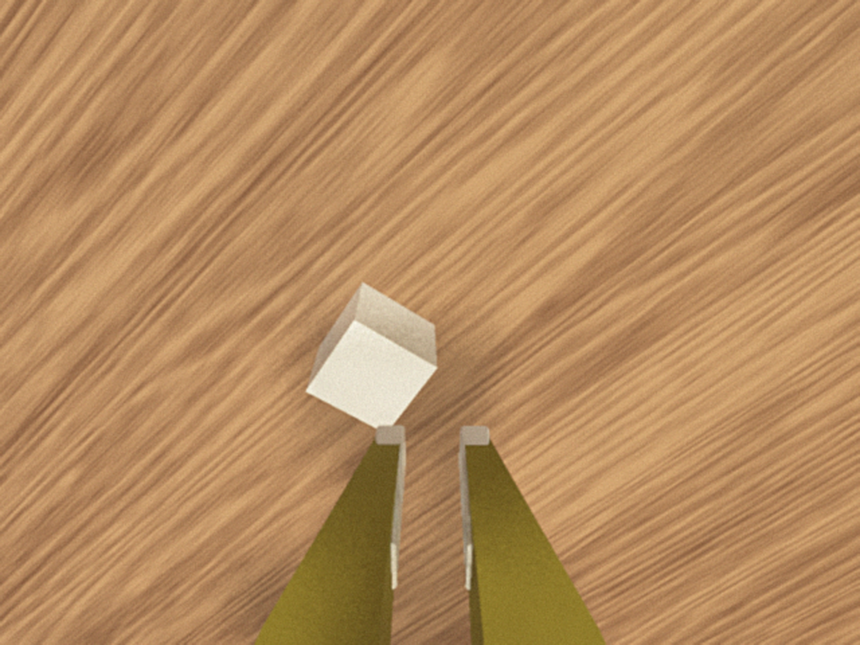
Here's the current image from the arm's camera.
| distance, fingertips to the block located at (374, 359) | 0.030 meters |
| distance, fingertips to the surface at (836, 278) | 0.138 meters |
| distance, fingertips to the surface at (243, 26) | 0.115 meters |
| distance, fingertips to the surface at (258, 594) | 0.141 meters |
